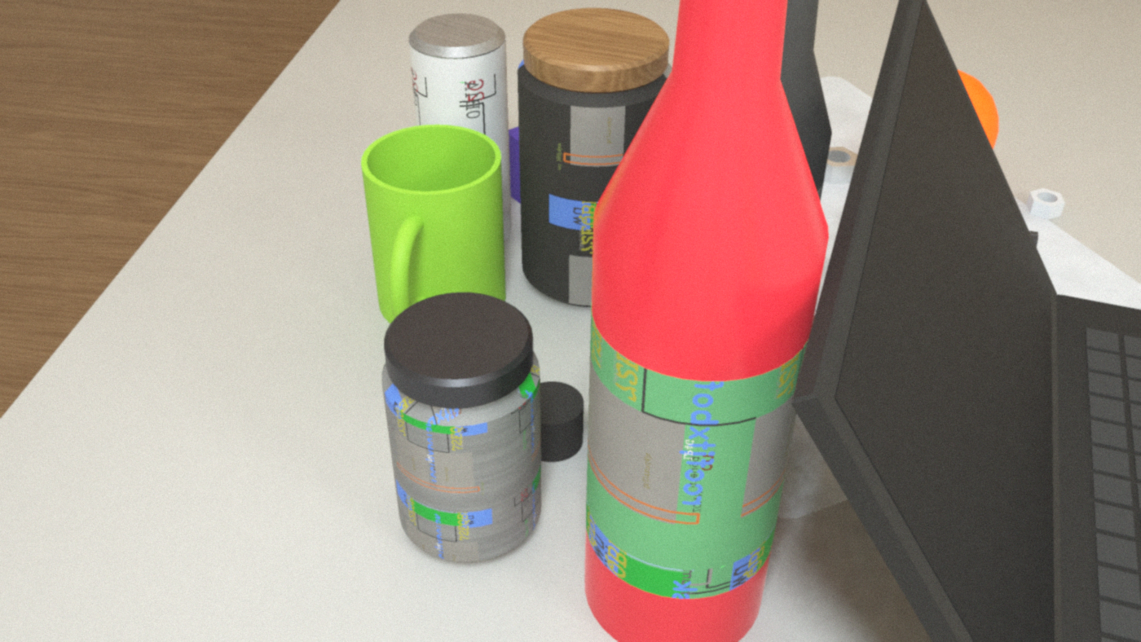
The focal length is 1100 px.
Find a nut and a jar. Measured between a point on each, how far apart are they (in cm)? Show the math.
Nut: pixel (839, 165), depth: about 72.6 cm
Jar: pixel (464, 424), depth: about 42.5 cm
Gap in the image plane: about 26.1 cm
Depth gap = 72.6 - 42.5 = 30.1 cm
Straight-line distance = sqrt(gap in the image plane^2 + depth gap^2) = sqrt(26.1^2 + 30.1^2) = 39.8 cm
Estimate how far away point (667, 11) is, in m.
0.959
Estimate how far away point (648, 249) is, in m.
0.332
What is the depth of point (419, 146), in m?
0.607
